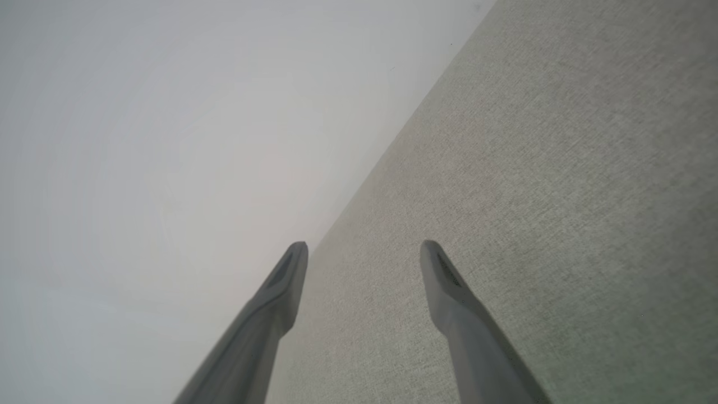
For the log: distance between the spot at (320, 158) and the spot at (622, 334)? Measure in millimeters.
553 millimetres.

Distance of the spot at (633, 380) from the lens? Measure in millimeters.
100 millimetres.

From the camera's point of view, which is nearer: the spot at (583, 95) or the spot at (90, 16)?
The spot at (583, 95).

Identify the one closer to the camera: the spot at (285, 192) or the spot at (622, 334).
The spot at (622, 334).

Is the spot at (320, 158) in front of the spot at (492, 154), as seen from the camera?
Nope.

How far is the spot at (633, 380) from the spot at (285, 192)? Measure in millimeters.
622 millimetres.

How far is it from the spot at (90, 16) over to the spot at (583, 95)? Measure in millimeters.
678 millimetres.

